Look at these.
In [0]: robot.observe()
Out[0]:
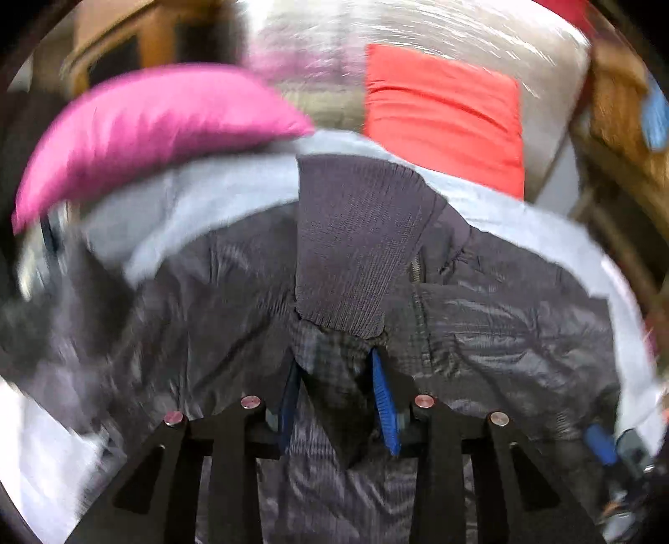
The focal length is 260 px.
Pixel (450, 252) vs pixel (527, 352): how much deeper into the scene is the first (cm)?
6.6
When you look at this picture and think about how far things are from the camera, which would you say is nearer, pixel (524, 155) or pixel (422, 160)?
pixel (422, 160)
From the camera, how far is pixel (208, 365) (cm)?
16.9
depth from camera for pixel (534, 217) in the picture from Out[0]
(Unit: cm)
34.8
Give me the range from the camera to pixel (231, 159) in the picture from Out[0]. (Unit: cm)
28.0
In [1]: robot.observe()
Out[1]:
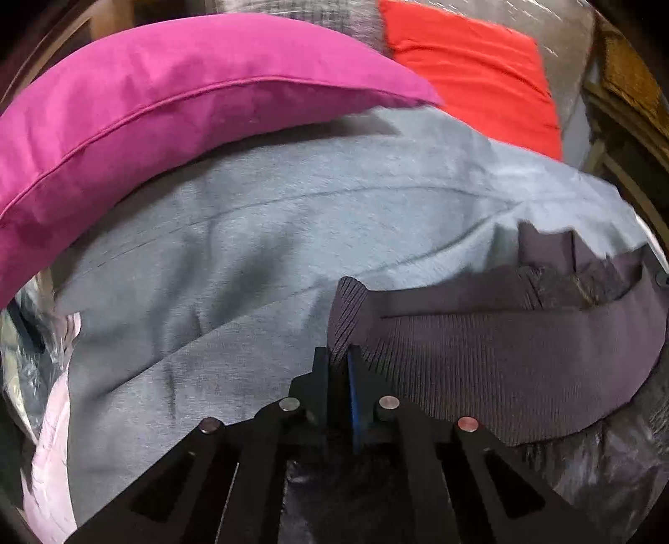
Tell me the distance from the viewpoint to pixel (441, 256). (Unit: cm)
17.4
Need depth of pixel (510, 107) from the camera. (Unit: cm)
30.1
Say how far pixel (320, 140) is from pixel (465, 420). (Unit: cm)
19.5
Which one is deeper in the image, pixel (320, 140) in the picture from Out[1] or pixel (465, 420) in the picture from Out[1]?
pixel (320, 140) in the picture from Out[1]
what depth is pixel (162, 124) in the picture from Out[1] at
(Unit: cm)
8.6
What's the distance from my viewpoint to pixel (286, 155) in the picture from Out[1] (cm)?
16.8
